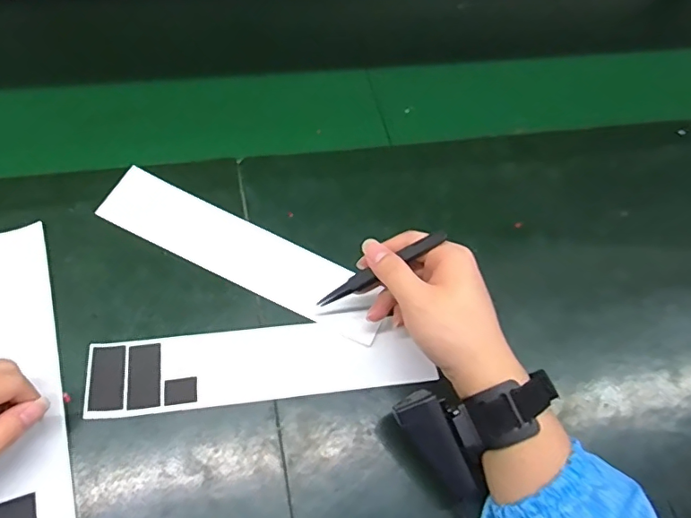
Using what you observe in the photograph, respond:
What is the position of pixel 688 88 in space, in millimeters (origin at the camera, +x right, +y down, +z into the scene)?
(406, -202, 618)

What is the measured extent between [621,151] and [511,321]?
24.8cm

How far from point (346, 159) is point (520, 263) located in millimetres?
191

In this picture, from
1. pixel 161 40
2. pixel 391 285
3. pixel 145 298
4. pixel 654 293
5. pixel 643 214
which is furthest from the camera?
pixel 161 40

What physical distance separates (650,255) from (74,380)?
1.673ft

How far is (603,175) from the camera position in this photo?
0.53 meters

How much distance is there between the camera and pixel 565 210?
1.646 ft

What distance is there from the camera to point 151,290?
0.42 metres

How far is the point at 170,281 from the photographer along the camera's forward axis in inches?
16.65

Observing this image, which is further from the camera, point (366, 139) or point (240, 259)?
point (366, 139)

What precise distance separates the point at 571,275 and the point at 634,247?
7.9 cm

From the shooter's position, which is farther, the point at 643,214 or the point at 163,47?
the point at 163,47

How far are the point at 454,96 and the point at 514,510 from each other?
0.43 metres

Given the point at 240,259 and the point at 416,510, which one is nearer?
the point at 416,510

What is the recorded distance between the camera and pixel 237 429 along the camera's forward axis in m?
0.37

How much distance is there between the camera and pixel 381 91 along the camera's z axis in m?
0.57

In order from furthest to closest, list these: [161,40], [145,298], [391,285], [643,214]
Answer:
[161,40] → [643,214] → [145,298] → [391,285]

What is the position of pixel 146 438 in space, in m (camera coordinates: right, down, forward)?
(-0.144, 0.130, 0.357)

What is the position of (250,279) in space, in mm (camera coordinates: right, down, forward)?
(-82, 17, 431)

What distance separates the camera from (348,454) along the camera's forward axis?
36.9cm

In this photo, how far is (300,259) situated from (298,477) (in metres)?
0.18

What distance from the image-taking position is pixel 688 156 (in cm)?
55.5

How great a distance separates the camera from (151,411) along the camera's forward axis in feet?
1.20
